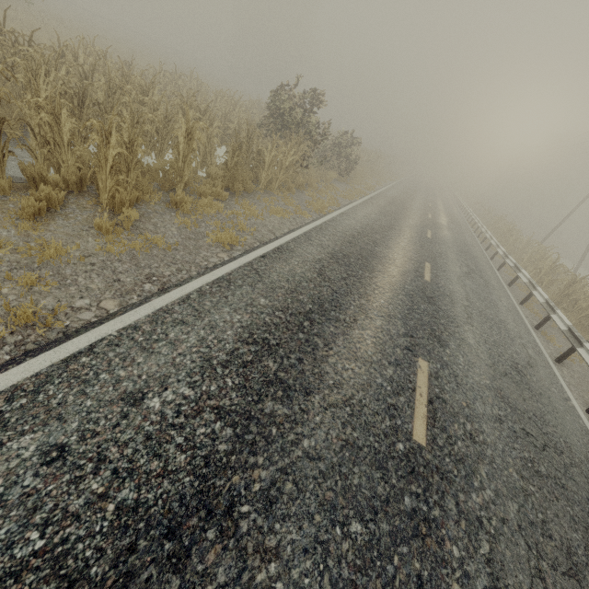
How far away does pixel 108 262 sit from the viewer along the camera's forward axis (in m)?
4.25

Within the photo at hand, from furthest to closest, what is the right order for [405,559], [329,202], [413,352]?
[329,202] > [413,352] > [405,559]

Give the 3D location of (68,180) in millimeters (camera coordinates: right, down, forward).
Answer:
(-3944, -1984, 5141)

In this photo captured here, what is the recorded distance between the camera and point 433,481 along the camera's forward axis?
10.4 feet

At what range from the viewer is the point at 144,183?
6.24 m

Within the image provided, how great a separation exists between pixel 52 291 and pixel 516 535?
580cm

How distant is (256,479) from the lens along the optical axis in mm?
2498

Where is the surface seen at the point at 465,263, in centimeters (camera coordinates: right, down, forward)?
(709, -128, 1223)

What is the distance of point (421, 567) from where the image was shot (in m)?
2.46

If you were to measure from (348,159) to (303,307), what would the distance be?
48.4ft

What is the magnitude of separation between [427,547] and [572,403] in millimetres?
5972

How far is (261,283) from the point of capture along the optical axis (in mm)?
5039

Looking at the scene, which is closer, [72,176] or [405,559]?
[405,559]

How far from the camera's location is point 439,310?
7.03 metres

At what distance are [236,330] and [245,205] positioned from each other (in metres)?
5.16

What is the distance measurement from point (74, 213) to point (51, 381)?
3469mm

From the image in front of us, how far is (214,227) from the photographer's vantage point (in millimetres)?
6434

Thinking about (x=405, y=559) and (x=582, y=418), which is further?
(x=582, y=418)

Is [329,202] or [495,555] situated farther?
[329,202]

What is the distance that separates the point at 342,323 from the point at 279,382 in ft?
6.16

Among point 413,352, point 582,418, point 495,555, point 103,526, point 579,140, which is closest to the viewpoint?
point 103,526

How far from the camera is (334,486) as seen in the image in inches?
107

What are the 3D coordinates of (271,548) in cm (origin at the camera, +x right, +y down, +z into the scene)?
(-17, 187, 217)
